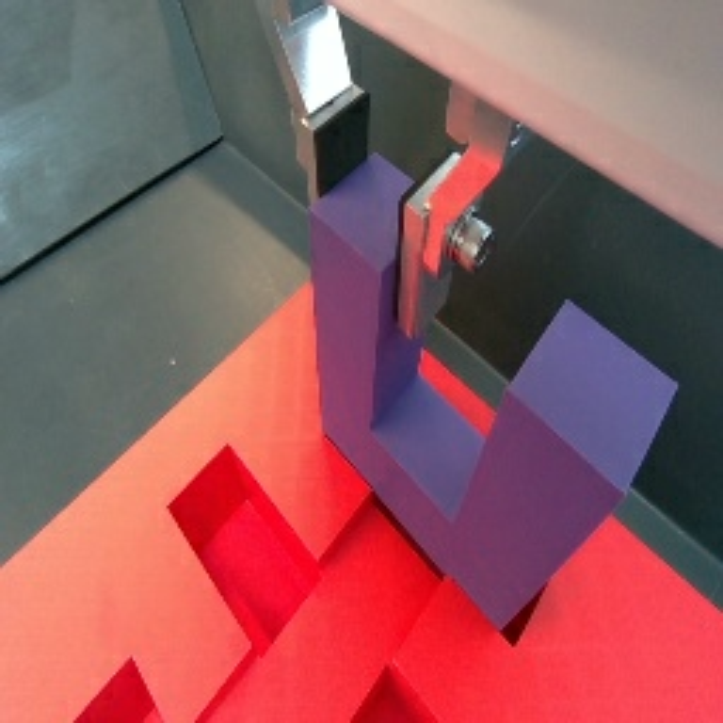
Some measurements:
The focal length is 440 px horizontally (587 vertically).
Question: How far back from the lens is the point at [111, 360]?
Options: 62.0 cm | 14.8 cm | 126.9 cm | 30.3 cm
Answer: 30.3 cm

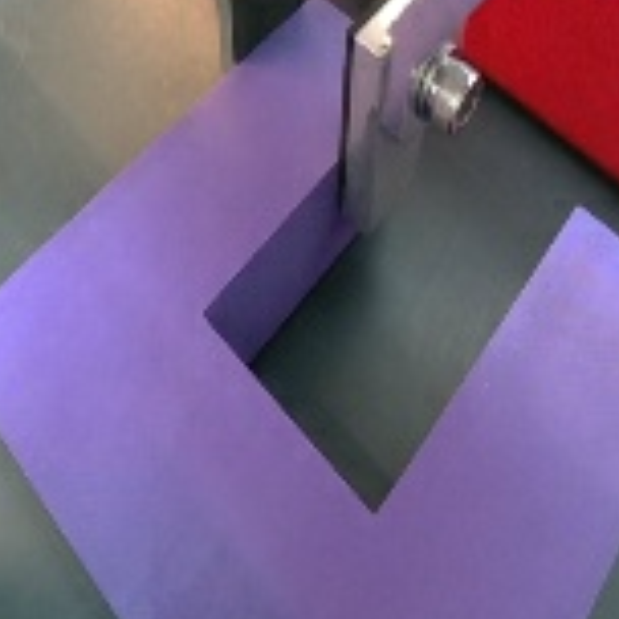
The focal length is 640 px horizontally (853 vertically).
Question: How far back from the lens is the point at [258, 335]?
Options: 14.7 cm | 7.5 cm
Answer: 14.7 cm

